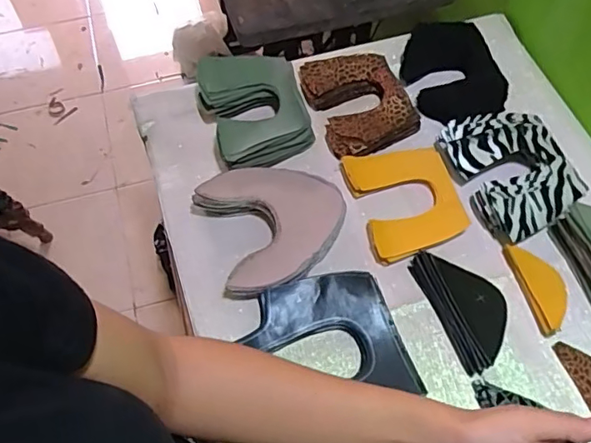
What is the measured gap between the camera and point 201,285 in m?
0.666

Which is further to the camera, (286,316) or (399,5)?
(399,5)

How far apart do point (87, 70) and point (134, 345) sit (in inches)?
72.73

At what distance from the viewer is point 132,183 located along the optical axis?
5.446ft

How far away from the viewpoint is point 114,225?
5.285 feet

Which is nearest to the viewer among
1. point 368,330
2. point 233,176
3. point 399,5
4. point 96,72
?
point 368,330

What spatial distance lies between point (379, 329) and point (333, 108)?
35.6cm

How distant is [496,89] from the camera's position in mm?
792

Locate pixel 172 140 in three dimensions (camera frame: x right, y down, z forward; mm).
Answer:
(-183, -120, 784)

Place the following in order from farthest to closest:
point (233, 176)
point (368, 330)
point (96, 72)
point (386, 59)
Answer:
point (96, 72)
point (386, 59)
point (233, 176)
point (368, 330)

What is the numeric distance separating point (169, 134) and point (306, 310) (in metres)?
0.351

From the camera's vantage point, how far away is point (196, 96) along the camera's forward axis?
0.804m

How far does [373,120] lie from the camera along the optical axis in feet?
2.501

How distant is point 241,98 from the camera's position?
76.5 centimetres

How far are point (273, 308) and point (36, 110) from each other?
1.557 metres

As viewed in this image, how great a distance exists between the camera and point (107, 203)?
5.399 ft

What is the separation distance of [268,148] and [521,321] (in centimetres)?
37.7

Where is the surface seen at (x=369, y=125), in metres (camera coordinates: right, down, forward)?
(0.103, -0.135, 0.756)

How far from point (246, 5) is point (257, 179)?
0.424 m

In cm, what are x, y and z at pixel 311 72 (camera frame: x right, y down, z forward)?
(2.3, -22.4, 80.8)

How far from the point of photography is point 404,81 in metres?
0.845

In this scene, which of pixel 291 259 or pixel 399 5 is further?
pixel 399 5

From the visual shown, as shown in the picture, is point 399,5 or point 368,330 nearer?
point 368,330
